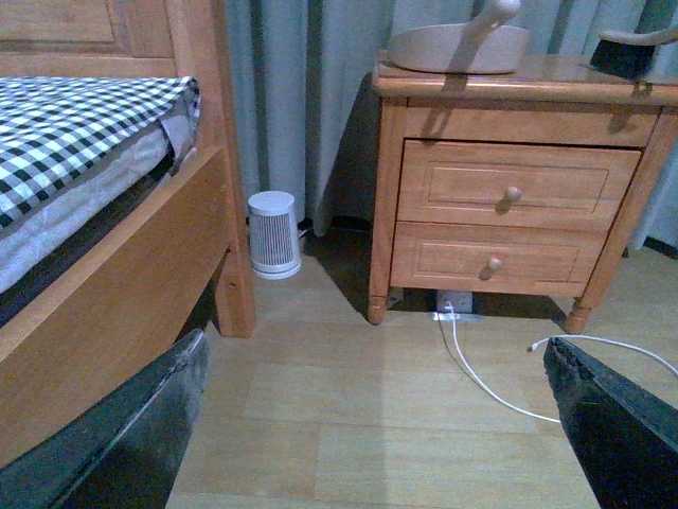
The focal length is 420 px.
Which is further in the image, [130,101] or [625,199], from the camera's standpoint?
[625,199]

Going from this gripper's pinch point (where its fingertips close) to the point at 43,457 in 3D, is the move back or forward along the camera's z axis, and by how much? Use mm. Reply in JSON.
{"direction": "back", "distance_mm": 40}

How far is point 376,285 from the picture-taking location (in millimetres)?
836

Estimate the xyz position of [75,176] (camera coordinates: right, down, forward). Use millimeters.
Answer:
(-208, -66, 331)

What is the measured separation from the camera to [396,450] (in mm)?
657

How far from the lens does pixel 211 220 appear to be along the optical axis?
1.958 feet

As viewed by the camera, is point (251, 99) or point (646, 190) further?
point (251, 99)

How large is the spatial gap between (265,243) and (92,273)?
0.606m

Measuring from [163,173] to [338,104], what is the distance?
0.553 meters

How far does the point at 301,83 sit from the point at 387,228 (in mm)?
415

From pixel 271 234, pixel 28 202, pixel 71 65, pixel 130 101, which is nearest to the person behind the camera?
pixel 28 202

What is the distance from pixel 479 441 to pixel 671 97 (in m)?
0.585

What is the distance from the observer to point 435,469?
631 mm

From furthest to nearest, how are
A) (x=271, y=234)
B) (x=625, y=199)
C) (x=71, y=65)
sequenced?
1. (x=271, y=234)
2. (x=625, y=199)
3. (x=71, y=65)

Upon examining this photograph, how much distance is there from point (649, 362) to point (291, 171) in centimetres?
84.3

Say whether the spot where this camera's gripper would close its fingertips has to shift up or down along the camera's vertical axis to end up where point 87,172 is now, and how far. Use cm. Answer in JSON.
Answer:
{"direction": "up", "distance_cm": 9.6}

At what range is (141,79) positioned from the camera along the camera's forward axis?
56.3 cm

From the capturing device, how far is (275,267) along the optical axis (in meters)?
0.971

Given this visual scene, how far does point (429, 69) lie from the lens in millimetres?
650

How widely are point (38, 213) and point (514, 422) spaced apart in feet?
2.337

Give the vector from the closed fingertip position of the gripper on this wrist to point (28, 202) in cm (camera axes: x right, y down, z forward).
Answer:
(-22.2, -6.1, 18.6)

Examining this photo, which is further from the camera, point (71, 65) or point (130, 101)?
point (71, 65)

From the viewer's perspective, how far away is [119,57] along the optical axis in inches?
22.15

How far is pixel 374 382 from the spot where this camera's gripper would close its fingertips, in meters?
0.703

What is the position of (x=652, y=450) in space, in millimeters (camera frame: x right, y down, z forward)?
(52, 32, 70)

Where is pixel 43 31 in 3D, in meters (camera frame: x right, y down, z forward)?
(-0.389, -0.302, 0.553)

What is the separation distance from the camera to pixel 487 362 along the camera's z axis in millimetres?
812
